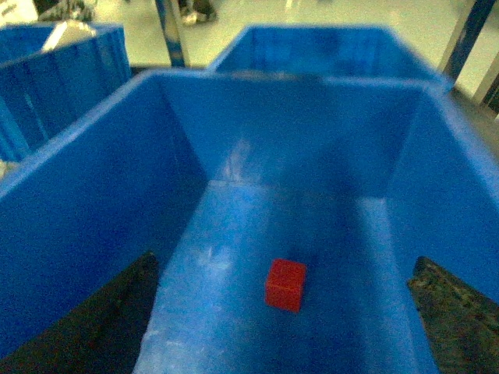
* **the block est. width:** 3.6 cm
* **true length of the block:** 5.2 cm
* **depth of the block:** 30.1 cm
